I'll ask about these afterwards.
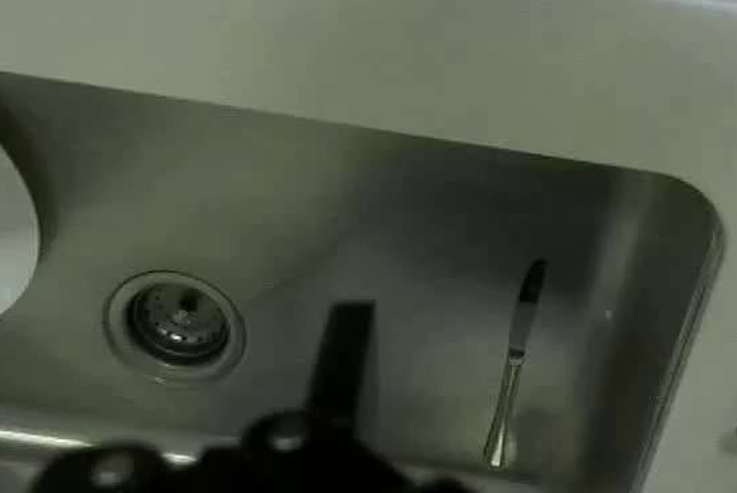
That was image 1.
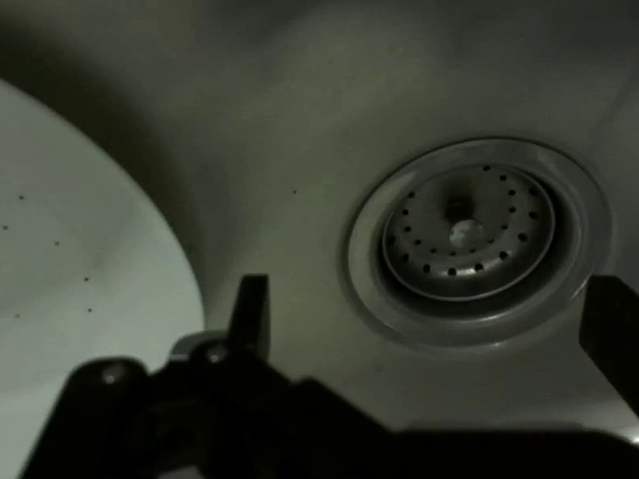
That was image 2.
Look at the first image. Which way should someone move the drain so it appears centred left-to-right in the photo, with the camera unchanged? right
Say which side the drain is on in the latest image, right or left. right
